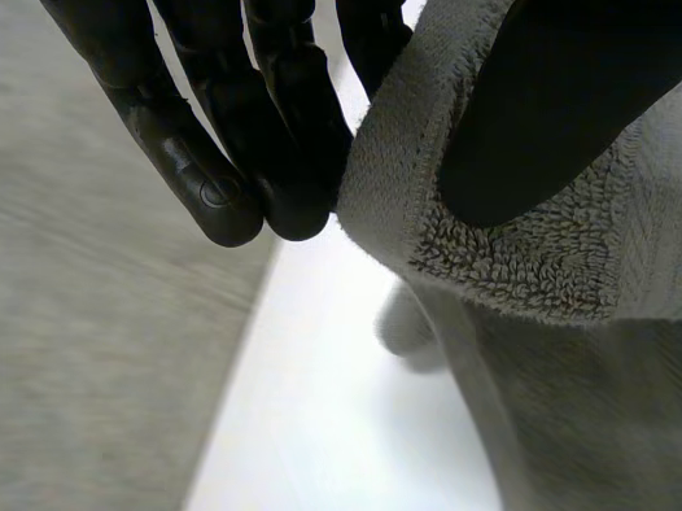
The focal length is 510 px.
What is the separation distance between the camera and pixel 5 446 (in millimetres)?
529

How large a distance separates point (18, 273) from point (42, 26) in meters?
0.265

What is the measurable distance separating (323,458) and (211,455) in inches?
9.30

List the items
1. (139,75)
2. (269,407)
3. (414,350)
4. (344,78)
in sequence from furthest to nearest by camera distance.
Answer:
1. (344,78)
2. (269,407)
3. (414,350)
4. (139,75)

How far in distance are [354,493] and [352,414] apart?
5.9cm

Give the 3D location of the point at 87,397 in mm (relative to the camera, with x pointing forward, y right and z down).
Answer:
(570, -280, 157)

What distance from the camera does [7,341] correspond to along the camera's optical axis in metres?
0.533

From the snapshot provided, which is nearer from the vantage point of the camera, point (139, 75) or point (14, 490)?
point (139, 75)

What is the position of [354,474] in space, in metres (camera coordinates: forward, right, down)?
(0.361, 0.010, 0.154)

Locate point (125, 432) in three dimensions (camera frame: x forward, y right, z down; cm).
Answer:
(58.9, -24.7, 20.3)

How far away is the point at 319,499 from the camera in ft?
1.254

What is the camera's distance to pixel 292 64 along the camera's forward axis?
0.446ft

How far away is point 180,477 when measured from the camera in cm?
60.9

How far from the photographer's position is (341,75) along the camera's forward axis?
77.3 cm

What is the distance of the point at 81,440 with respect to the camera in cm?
56.5

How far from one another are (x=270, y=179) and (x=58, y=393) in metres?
0.547

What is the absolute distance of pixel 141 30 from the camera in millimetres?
115

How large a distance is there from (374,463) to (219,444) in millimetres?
291

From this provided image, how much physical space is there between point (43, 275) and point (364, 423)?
1.272 feet

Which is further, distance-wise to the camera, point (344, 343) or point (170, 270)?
point (170, 270)

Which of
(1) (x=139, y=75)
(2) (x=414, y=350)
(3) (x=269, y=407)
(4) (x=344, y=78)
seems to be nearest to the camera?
(1) (x=139, y=75)

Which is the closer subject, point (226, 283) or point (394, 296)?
point (394, 296)

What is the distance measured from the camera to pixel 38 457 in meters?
0.543
